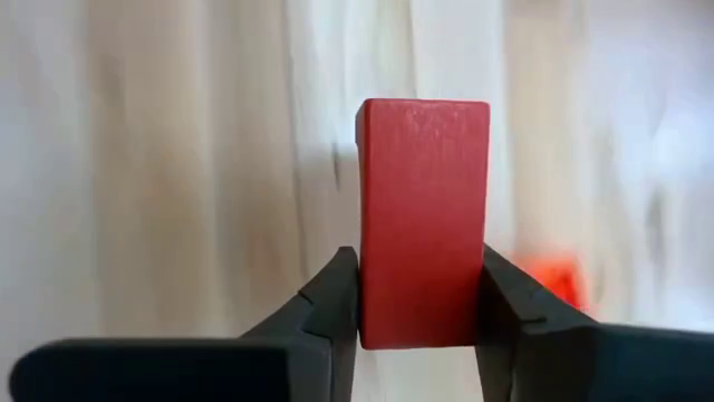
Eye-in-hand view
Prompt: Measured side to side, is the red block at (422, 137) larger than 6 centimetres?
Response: No.

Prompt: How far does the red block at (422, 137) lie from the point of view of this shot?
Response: Its depth is about 0.080 metres.

